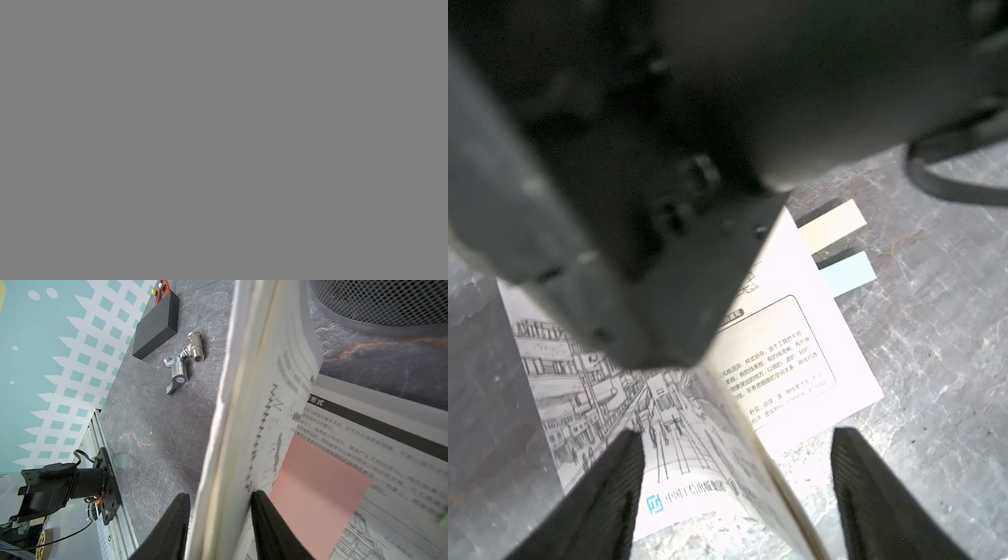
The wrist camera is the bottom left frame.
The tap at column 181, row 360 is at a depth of 29.9 centimetres.
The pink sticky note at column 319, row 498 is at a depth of 14.7 centimetres.
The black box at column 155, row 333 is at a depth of 37.5 centimetres.
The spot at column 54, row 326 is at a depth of 44.3 centimetres.
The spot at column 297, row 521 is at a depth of 15.4 centimetres.
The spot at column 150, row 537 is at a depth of 6.3 centimetres.
